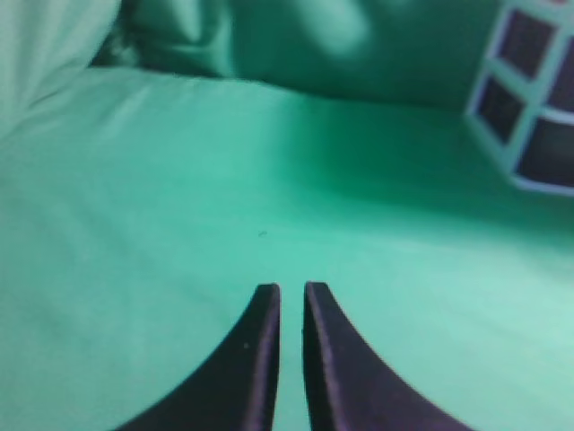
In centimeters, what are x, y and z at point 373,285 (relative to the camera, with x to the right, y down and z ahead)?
(7.1, 7.0, 36.1)

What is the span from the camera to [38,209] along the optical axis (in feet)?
1.266

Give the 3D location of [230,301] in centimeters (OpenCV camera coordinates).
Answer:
(-4.2, 7.5, 32.8)

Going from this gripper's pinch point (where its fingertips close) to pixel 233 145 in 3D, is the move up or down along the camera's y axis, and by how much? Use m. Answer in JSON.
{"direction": "up", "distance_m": 0.097}

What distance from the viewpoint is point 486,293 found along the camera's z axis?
1.221 feet

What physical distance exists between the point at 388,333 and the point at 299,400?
0.087 metres

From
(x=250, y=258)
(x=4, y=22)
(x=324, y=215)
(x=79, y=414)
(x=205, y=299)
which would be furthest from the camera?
(x=4, y=22)

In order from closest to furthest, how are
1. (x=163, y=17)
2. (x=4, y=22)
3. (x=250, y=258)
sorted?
(x=250, y=258)
(x=4, y=22)
(x=163, y=17)

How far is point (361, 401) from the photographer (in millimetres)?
68

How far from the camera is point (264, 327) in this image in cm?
9.2

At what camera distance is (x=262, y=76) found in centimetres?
73.8

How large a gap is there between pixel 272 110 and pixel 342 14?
0.195 m

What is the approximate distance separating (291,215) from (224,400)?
359mm

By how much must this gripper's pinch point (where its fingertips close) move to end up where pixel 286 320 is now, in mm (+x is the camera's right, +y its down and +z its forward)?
(-3, 55, 199)

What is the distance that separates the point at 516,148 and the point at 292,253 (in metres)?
0.381

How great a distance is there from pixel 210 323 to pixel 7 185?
24.8 cm

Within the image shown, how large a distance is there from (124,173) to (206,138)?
118 mm

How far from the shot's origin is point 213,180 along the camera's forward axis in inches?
18.07

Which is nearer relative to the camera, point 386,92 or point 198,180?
point 198,180

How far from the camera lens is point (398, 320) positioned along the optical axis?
33.4 centimetres

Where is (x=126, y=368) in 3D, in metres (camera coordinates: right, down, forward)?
(-0.099, 0.103, 0.274)

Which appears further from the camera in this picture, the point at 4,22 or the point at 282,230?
the point at 4,22

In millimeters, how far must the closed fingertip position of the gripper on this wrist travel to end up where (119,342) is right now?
210

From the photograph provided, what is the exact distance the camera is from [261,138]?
550 mm

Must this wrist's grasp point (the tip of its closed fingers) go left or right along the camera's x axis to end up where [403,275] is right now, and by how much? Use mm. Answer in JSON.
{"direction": "right", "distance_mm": 96}

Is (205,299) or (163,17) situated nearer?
(205,299)

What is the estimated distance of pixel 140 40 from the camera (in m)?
0.721
